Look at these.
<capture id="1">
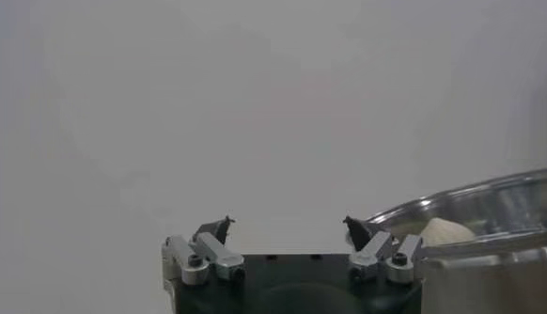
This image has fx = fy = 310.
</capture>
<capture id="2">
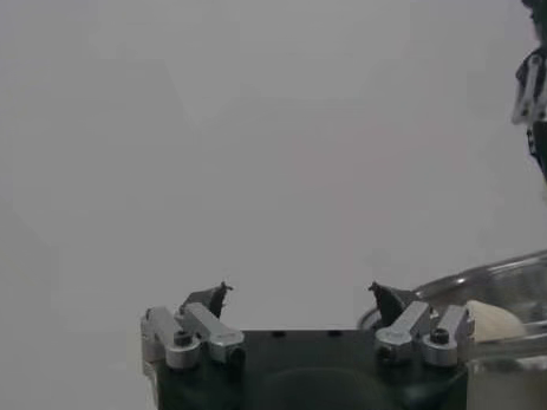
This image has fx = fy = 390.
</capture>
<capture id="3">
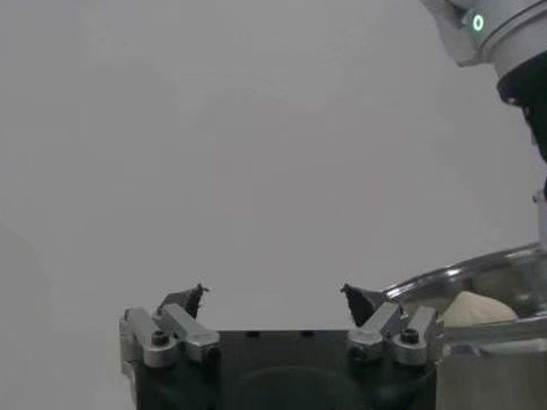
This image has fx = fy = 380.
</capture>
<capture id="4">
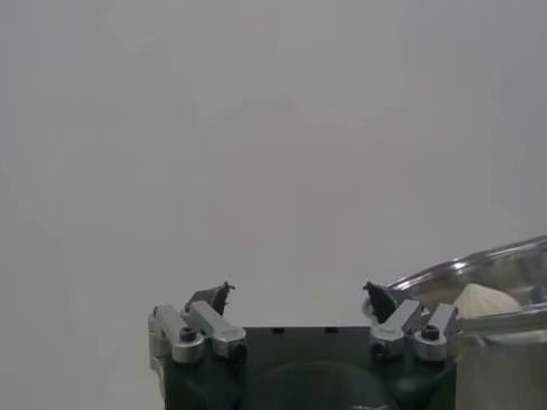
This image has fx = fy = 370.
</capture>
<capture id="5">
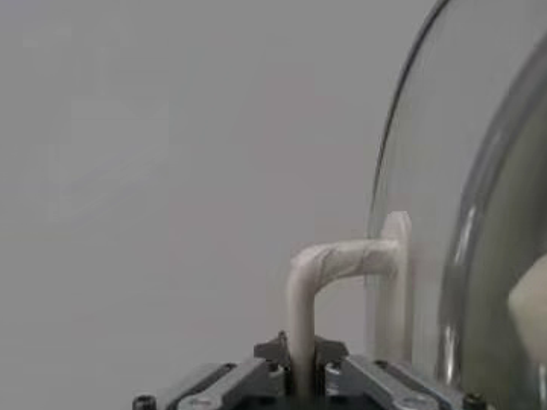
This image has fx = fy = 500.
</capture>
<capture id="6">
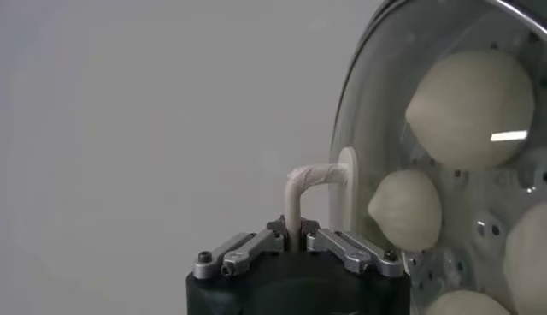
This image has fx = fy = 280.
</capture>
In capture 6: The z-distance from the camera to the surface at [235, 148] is 53 centimeters.
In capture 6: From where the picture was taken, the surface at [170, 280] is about 50 centimeters away.
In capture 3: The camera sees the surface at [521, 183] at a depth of 76 centimeters.
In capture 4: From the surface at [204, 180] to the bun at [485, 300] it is 44 centimeters.
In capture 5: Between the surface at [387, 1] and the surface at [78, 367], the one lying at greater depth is the surface at [387, 1].
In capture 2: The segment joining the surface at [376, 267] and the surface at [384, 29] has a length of 44 centimeters.
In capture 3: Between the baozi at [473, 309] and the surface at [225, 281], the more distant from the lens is the surface at [225, 281].
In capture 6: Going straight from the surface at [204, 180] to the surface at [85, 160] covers 22 centimeters.
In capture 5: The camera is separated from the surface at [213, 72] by 57 centimeters.
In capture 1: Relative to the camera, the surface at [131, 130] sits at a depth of 60 centimeters.
